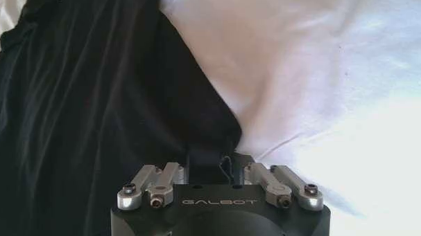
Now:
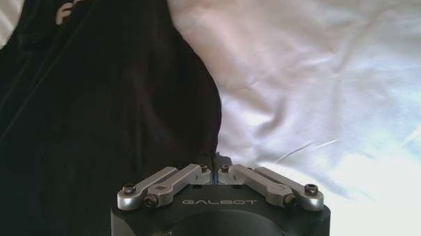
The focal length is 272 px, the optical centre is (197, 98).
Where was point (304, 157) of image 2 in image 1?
[291, 152]
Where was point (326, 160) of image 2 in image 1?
[320, 155]
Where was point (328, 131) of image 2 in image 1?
[323, 116]
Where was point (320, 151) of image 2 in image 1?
[312, 142]
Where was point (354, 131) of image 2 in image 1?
[359, 114]
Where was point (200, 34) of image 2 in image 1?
[178, 9]
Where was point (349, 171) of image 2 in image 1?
[353, 170]
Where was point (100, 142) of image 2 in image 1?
[69, 134]
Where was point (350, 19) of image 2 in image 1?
out of view
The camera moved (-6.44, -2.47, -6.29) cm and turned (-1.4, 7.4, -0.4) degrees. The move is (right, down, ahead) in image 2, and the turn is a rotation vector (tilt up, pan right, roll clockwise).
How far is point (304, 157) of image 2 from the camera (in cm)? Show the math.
In image 1: (291, 152)
Lens distortion: small
Without the rotation = (291, 152) rotated by (1.4, -7.4, 0.4) degrees = (252, 144)
Parallax in x = 252 - 304 = -52 px
Pixels from centre = 252 - 197 = 55 px
Depth = (focal length * move right - pixels from centre * move ahead) / parallax = (272 * (-6.44) - 55 * (-6.29)) / (-52) = (-1751.68 - (-345.95)) / (-52) = -1405.73 / (-52) = 27.0 cm
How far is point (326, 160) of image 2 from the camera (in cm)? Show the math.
In image 1: (320, 155)
Lens distortion: small
Without the rotation = (320, 155) rotated by (1.4, -7.4, 0.4) degrees = (279, 146)
Parallax in x = 279 - 326 = -47 px
Pixels from centre = 279 - 197 = 82 px
Depth = (focal length * move right - pixels from centre * move ahead) / parallax = (272 * (-6.44) - 82 * (-6.29)) / (-47) = (-1751.68 - (-515.78)) / (-47) = -1235.9 / (-47) = 26.3 cm
